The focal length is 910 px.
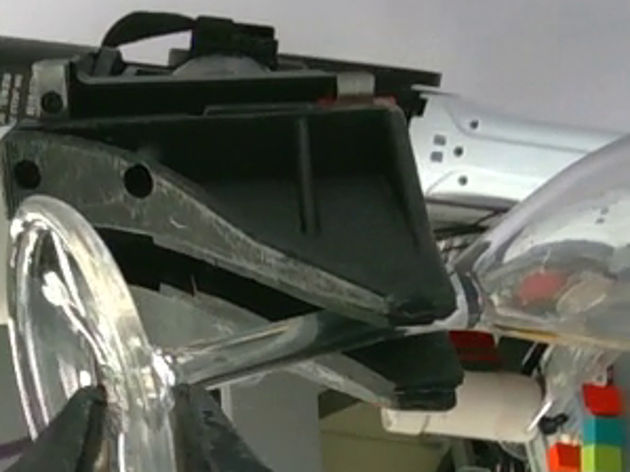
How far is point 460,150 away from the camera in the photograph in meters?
0.53

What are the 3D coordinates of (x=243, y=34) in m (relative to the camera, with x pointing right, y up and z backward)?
(-0.030, 0.082, -0.376)

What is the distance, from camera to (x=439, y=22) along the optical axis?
2.555 feet

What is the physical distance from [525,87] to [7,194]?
2.149 feet

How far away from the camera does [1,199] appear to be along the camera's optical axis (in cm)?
24.1

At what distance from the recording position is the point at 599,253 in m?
0.23

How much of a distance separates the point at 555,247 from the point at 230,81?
0.09 meters

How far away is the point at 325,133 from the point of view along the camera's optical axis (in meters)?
0.23

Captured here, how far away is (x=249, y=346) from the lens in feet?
0.57

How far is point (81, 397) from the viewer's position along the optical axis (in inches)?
4.92

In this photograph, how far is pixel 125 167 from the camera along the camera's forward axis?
0.21 m

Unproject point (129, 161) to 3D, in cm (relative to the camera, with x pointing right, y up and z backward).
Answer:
(-4.4, 1.8, -21.1)

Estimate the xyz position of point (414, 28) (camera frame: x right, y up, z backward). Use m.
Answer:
(0.076, 0.169, -0.781)

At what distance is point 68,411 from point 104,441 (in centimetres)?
1.1

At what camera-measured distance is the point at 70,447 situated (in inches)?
4.10

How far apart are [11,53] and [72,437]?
23.4 centimetres

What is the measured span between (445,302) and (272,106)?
90 mm

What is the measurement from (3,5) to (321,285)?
25.65 inches
